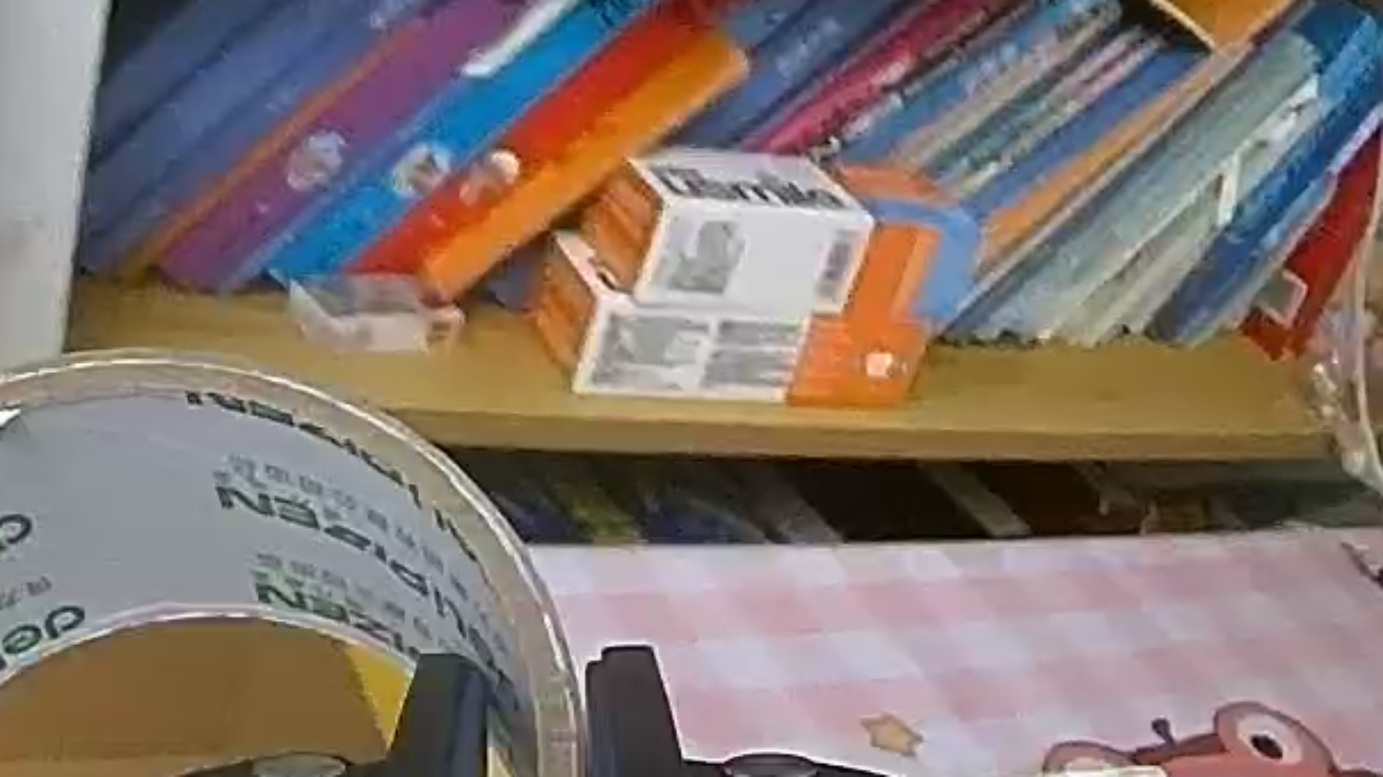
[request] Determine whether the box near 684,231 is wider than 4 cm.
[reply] Yes.
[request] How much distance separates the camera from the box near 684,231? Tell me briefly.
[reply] 58.3 cm, roughly.
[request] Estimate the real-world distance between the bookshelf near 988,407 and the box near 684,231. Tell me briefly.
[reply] approx 18.2 cm
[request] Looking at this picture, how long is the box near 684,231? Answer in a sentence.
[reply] It measures roughly 10.3 cm.
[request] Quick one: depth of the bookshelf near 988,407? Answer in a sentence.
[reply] The bookshelf near 988,407 sits about 68.4 cm away.
